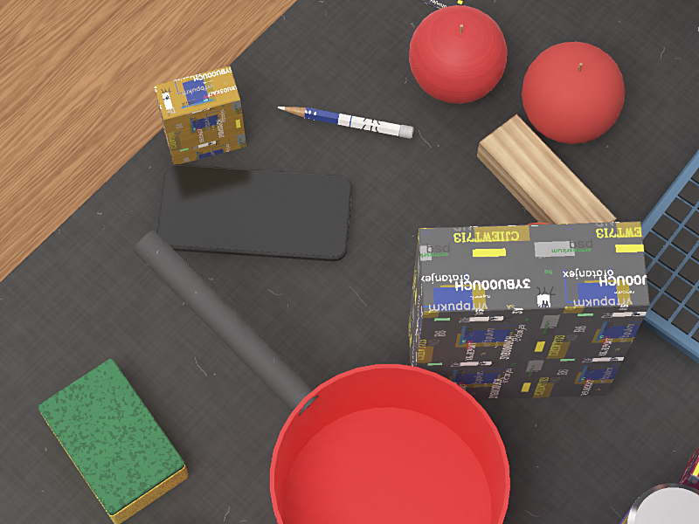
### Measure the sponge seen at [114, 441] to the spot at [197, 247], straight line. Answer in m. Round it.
0.2 m

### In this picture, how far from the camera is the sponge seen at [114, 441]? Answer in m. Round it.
1.2 m

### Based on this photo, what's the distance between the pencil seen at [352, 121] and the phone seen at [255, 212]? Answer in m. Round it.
0.1 m

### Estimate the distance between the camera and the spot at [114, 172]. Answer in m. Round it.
2.1 m

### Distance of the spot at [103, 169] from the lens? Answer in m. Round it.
2.1 m

